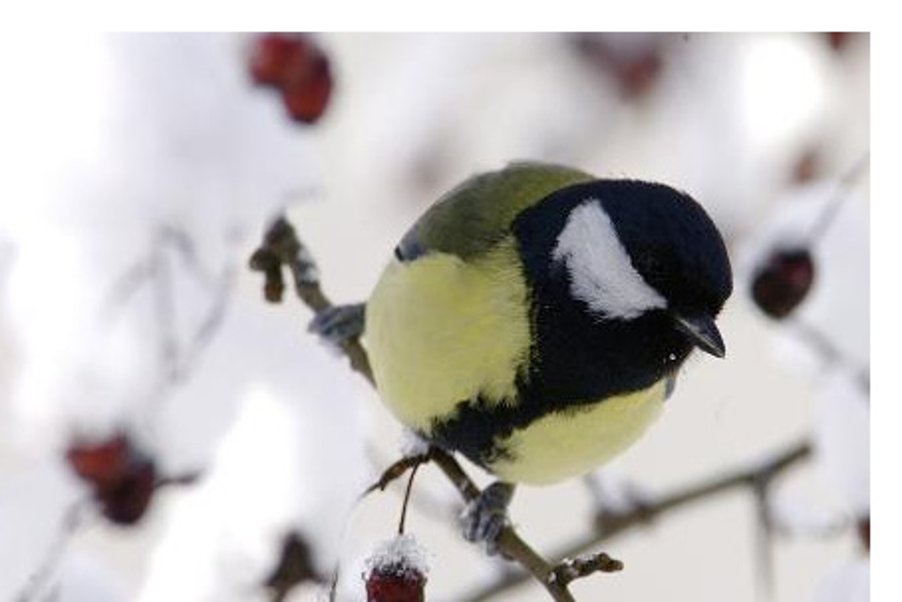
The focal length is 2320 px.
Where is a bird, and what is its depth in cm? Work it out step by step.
Pixel: (539, 320)
Edge pixels: (388, 408), (714, 225)
Size in pixels = √((714 − 388)² + (408 − 225)²) = 374 px
Actual size ≈ 6.5 cm
Depth = focal length × actual size ÷ size in pixels = 2320 × 6.5 ÷ 374 = 40.3 cm
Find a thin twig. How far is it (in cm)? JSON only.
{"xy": [622, 525], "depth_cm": 43.0}
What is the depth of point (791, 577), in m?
0.435
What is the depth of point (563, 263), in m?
0.397
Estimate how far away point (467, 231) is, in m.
0.418
